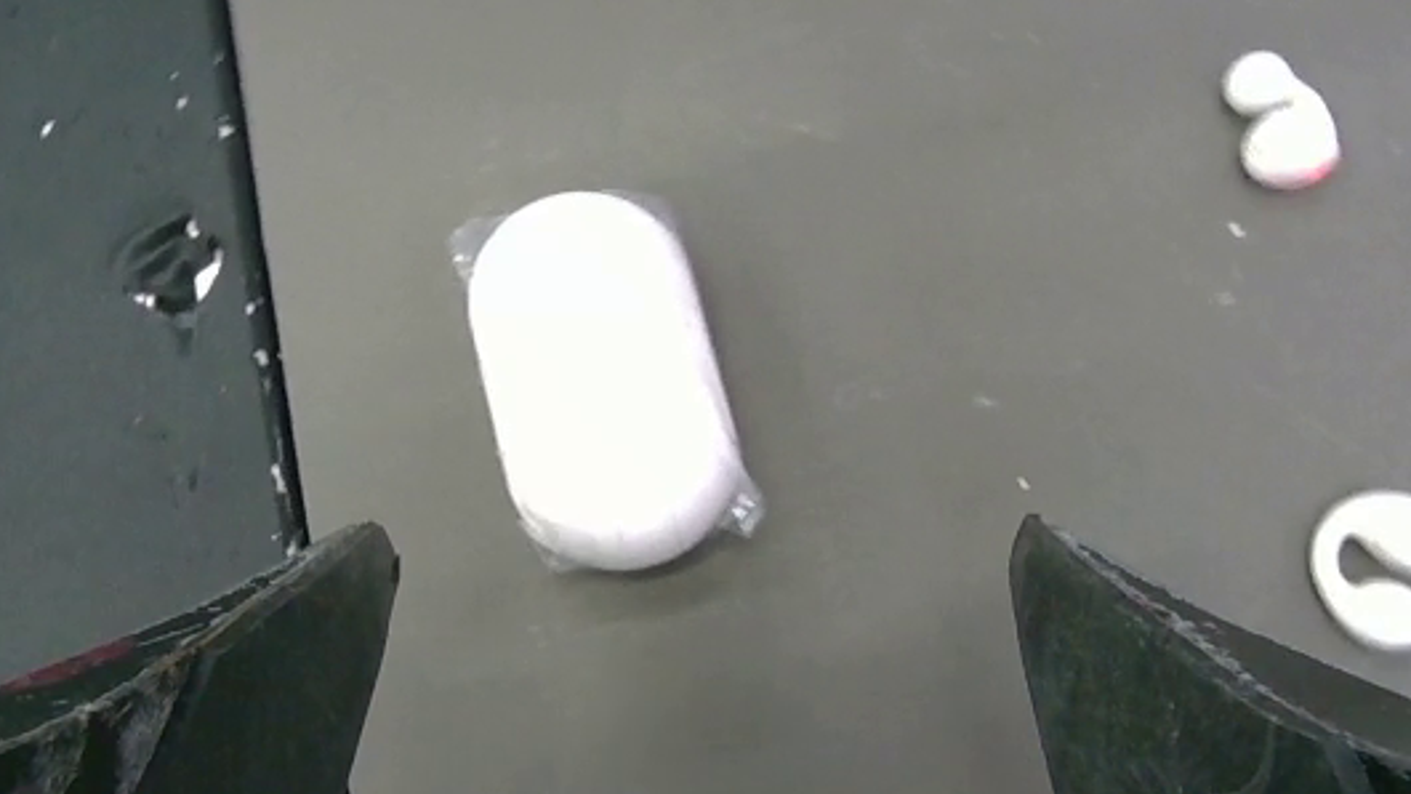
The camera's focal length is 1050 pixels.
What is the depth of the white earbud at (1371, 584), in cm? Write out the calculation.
Physical size ≈ 2.9 cm
Opposite edges: (1352, 638), (1405, 493)
Size in pixels = sqrt((1405 - 1352)^2 + (638 - 493)^2) = 154 px
Distance = focal length * physical size / size in pixels = 1050 * 2.9 / 154 = 19.8 cm
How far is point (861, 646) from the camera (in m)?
0.189
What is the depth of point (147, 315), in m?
0.191
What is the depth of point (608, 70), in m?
0.213
